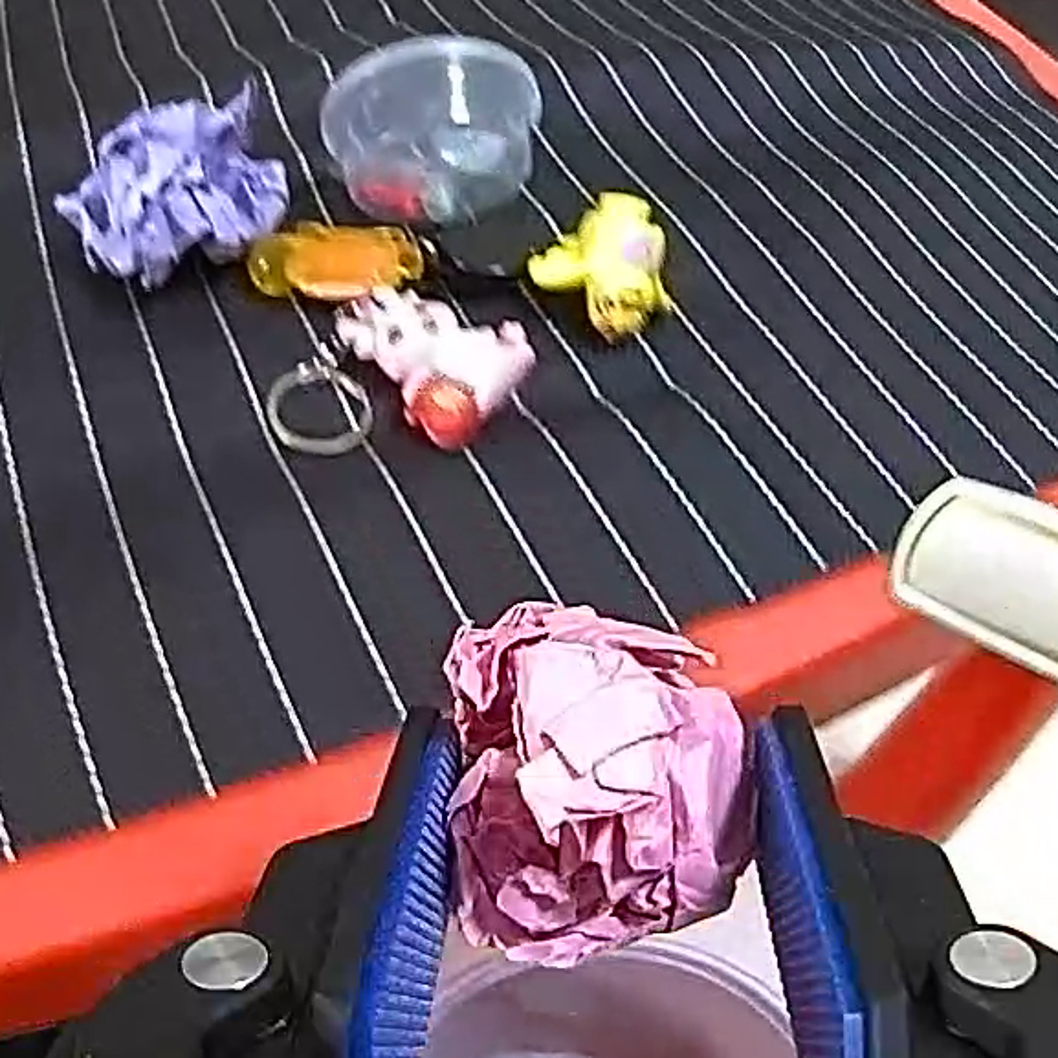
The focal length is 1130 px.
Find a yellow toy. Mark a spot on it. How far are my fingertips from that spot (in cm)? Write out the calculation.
Where the fingertips would meet: at (604, 765), depth ≈ 13.1 cm
Yellow toy: at (609, 252), depth ≈ 28.3 cm
Ahead = object depth - fingertip depth = 28.3 - 13.1 = 15.2 cm
Right of the fingertips ≈ 0.1 cm
Down from the fingertips ≈ -9.0 cm
Distance = √(ahead² + right² + down²) = √(15.2² + 0.1² + (-9.0)²) = 17.7 cm
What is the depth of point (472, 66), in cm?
27.5
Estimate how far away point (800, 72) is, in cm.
41.7
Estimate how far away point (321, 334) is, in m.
0.28
